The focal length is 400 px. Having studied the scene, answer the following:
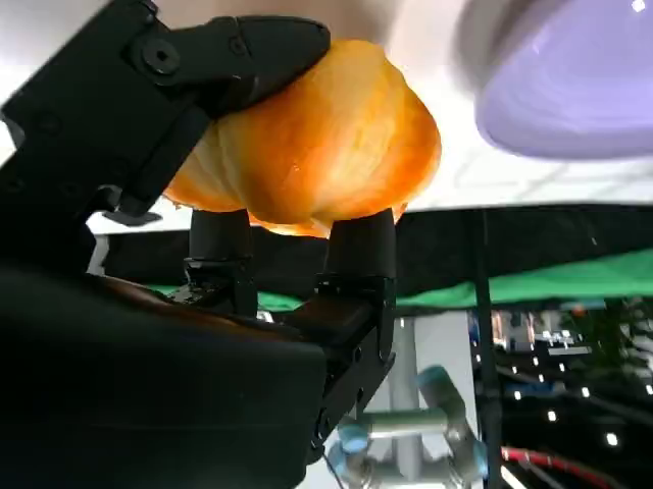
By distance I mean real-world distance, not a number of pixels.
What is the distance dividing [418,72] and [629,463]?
210.92 inches

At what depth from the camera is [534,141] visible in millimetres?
215

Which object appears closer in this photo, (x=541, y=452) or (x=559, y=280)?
(x=559, y=280)

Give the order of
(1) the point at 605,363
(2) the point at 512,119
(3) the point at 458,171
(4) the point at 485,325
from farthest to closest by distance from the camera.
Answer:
(1) the point at 605,363
(4) the point at 485,325
(3) the point at 458,171
(2) the point at 512,119

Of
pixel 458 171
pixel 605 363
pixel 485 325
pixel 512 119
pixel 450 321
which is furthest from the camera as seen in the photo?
pixel 605 363

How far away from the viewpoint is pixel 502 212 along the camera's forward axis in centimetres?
76.8

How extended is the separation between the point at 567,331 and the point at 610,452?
1306 mm

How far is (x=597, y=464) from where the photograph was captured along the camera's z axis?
4002 millimetres

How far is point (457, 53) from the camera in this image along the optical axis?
0.538 ft

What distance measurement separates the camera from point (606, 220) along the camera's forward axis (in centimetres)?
74.6

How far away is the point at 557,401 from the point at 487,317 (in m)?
4.258

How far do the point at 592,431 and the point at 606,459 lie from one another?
0.947 feet

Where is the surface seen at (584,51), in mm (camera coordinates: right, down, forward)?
(110, -85, 169)

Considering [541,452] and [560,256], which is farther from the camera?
[541,452]

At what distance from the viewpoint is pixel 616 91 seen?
197 mm

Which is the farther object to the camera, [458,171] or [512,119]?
[458,171]

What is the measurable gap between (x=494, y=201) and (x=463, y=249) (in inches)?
14.10

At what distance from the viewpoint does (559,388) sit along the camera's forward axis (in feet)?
13.584

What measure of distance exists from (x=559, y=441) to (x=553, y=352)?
2.930ft

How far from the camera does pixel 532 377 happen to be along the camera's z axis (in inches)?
165.21

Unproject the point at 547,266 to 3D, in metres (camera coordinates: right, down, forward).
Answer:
(0.414, 0.035, 0.747)

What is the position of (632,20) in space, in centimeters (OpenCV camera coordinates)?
(11.7, -8.8, 15.3)

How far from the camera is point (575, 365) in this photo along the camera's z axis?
414.5 centimetres
